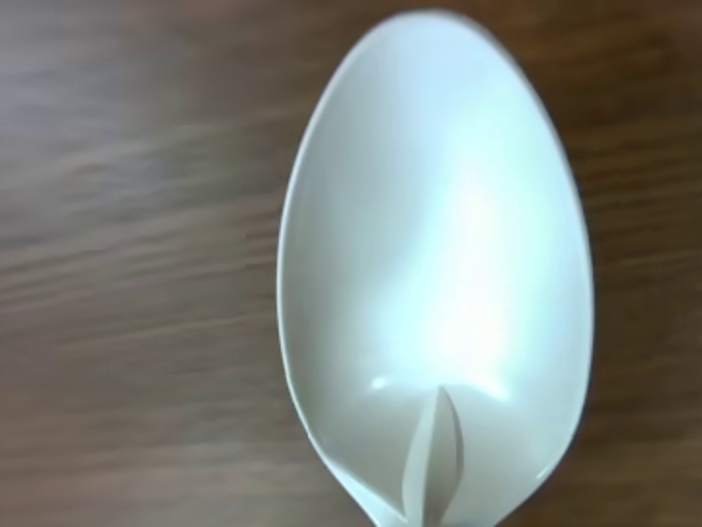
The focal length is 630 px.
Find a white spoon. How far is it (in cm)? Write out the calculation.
Pixel: (435, 270)
Edge pixels: (277, 294), (591, 294)
Apparent size = 591 − 277 = 314 px
Real size ≈ 4.5 cm
Depth = focal length × real size ÷ apparent size = 630 × 4.5 ÷ 314 = 9.0 cm
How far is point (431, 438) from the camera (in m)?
0.091
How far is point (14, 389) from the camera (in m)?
0.124
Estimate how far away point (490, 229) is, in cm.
8.5
